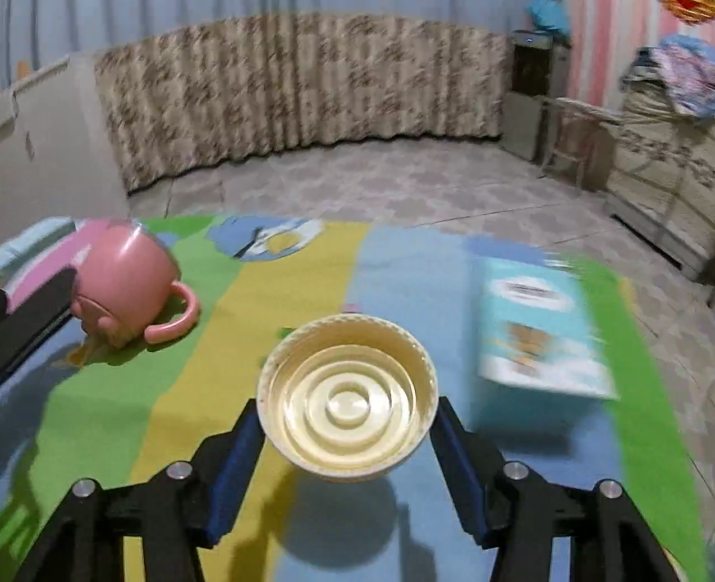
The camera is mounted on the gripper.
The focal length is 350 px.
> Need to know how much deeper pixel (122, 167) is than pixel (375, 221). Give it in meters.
0.25 metres.
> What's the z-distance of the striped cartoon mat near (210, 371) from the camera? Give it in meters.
0.20 metres.
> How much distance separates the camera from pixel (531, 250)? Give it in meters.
0.32 metres.
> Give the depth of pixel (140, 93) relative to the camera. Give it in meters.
1.49 metres.
